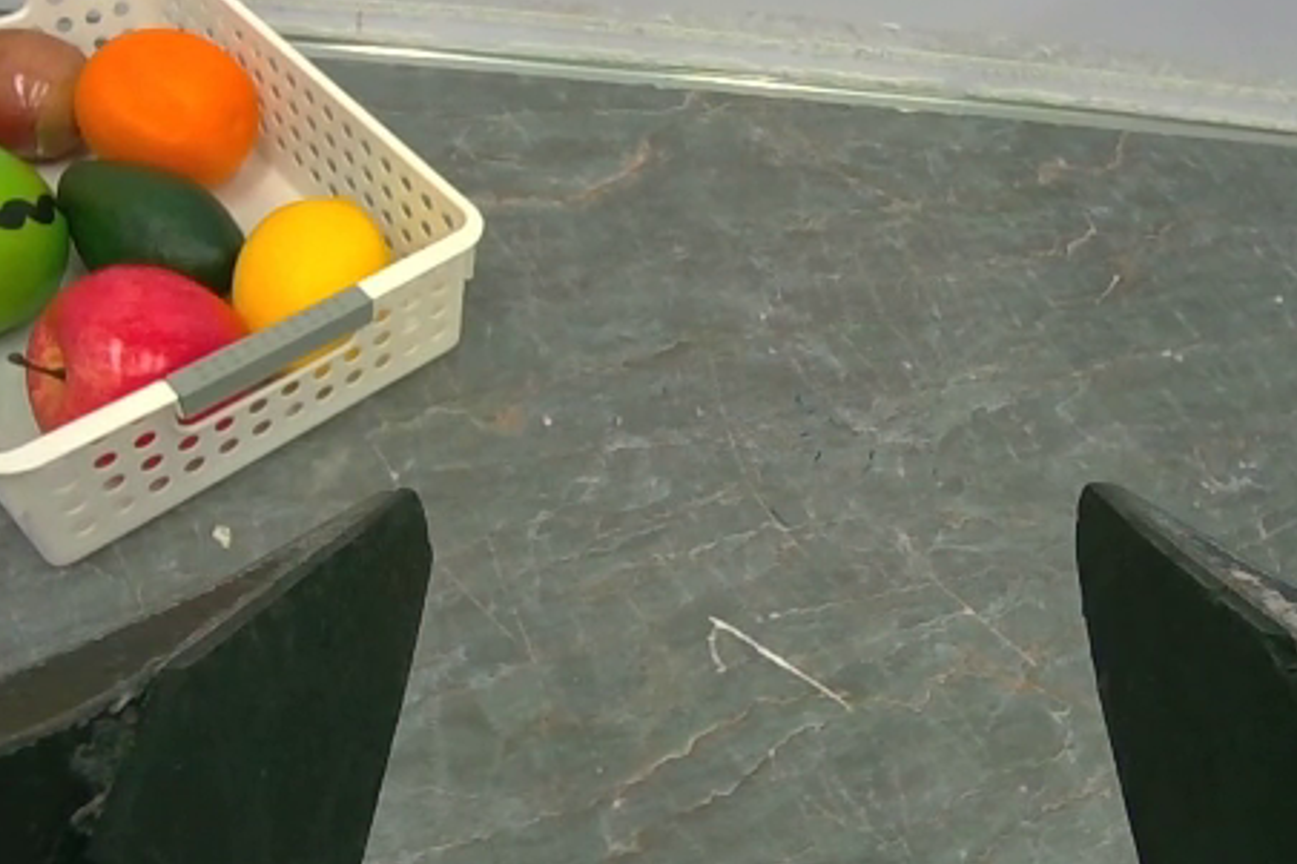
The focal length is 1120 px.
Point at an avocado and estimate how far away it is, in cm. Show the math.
Pixel: (130, 210)
Edge pixels: (59, 205), (242, 242)
Size in the image = sqrt((242 - 59)**2 + (242 - 205)**2) = 187 px
Actual size ~ 8.0 cm
Depth = focal length * actual size / size in the image = 1120 * 8.0 / 187 = 47.9 cm
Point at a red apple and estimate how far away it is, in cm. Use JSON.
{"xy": [124, 325], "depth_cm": 41.7}
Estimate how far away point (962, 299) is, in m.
0.631
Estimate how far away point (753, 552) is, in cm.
49.5
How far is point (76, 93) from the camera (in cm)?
52.3
